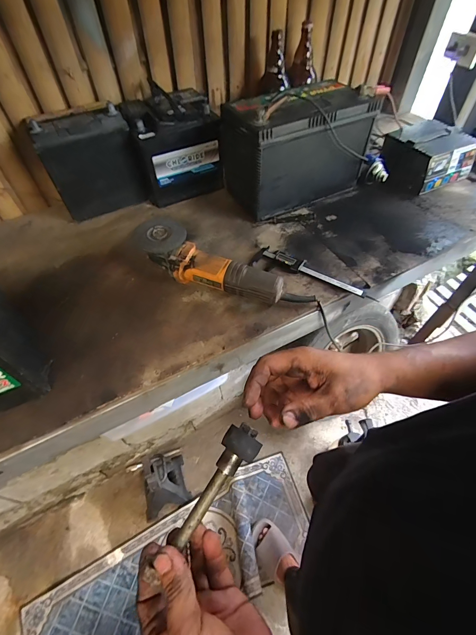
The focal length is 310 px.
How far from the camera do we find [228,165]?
0.75m

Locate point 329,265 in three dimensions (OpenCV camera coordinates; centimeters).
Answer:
(19.5, -11.0, 65.2)

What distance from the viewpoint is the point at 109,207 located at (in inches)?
30.33

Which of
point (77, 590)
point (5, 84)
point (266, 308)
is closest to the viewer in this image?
point (266, 308)

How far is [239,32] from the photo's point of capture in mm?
756

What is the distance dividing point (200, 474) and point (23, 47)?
4.667 ft

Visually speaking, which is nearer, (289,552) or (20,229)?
(20,229)

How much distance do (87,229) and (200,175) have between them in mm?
310

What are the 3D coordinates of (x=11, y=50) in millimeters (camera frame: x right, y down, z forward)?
(-451, -533, 613)

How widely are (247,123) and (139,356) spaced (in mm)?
489

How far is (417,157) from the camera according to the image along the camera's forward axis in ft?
2.50

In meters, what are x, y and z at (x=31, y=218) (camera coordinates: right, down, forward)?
(-0.529, -0.253, 0.786)

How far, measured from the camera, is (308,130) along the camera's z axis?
63.4cm

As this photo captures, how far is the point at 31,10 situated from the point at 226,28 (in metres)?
0.41

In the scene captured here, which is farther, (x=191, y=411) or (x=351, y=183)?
(x=191, y=411)

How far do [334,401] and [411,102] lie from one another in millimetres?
1426

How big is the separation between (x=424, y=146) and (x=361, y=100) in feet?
0.70

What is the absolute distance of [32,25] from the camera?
601 millimetres

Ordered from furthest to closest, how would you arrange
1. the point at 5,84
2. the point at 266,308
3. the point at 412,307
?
the point at 412,307 > the point at 5,84 > the point at 266,308

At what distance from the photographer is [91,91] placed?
27.77 inches

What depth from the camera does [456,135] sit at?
0.81 m

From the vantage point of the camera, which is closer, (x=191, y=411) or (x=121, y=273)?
(x=121, y=273)

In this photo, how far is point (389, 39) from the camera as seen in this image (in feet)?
3.30
